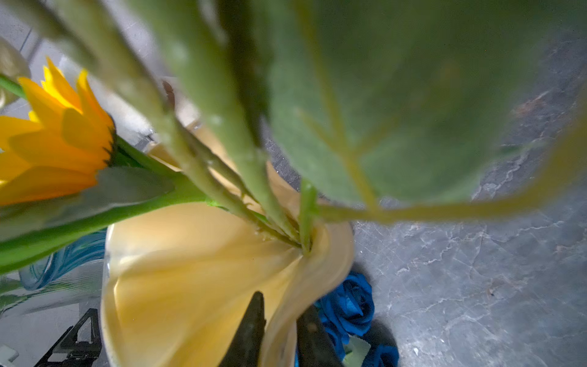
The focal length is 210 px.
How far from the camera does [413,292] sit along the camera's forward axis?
0.238 m

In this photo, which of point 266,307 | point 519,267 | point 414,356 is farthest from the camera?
point 414,356

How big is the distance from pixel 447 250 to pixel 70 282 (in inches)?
23.58

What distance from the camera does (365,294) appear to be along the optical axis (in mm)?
240

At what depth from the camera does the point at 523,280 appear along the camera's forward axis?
20.0cm

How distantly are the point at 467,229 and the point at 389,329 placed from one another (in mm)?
140

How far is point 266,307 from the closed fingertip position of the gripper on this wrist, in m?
0.015

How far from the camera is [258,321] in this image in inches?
2.94

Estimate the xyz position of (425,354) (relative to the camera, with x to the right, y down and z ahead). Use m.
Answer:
(0.158, 0.175, 0.226)

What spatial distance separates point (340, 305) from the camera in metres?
0.226

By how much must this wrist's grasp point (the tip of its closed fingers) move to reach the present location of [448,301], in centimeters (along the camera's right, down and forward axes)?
(18.0, 6.8, 12.8)

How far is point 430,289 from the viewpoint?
0.231 meters

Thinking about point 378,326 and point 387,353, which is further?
point 378,326

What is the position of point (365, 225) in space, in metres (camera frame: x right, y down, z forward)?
(0.109, 0.052, 0.271)

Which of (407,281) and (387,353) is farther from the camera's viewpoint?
(407,281)

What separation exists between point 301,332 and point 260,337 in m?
0.015

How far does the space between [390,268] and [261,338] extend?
0.759ft

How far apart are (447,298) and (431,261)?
1.46 inches

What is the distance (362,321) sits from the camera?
0.222 meters

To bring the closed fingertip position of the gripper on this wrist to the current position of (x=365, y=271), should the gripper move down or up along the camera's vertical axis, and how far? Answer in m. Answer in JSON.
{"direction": "down", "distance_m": 0.054}

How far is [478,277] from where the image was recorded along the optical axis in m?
0.215

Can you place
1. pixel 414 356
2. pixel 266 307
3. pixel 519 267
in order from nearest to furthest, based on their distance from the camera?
pixel 266 307, pixel 519 267, pixel 414 356

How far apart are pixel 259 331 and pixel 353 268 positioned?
0.227 meters

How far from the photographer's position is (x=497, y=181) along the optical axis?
21.8cm

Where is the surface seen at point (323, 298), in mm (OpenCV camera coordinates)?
(46, 119, 230)

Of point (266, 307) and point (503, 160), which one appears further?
point (503, 160)
